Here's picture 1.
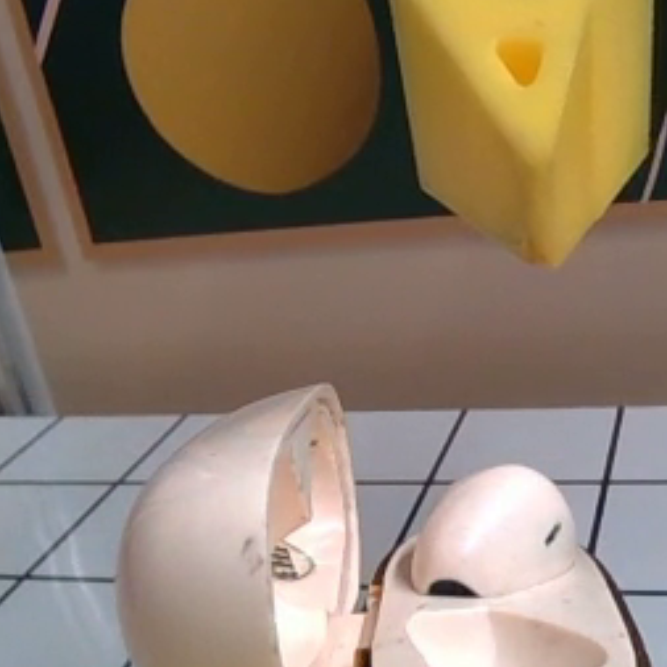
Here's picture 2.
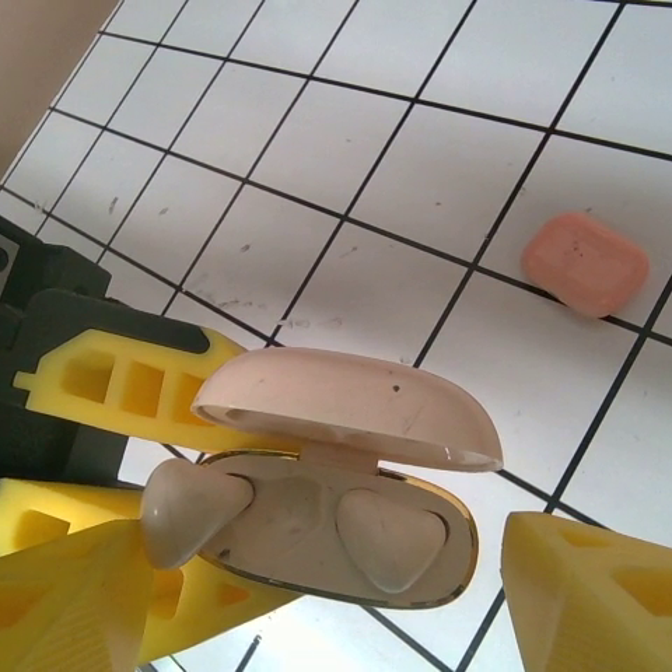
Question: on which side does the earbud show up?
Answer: Left

